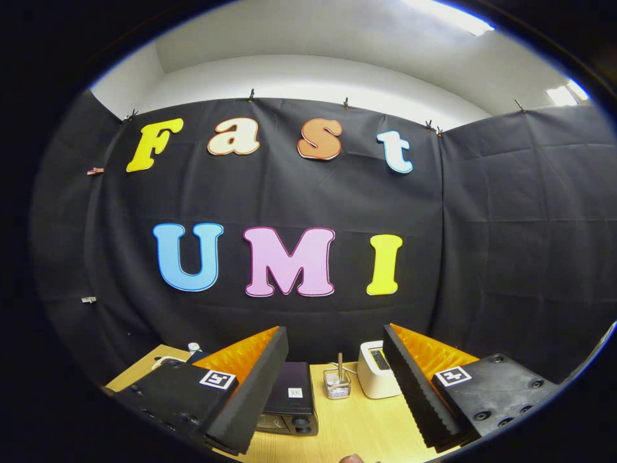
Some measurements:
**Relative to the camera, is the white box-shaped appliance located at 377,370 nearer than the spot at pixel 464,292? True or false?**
true

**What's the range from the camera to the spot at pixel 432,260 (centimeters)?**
about 99.1 centimeters

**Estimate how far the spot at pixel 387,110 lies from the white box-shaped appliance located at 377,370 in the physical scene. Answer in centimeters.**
about 154.8 centimeters

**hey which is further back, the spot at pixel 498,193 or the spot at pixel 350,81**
the spot at pixel 350,81

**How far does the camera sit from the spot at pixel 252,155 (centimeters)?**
about 90.5 centimeters

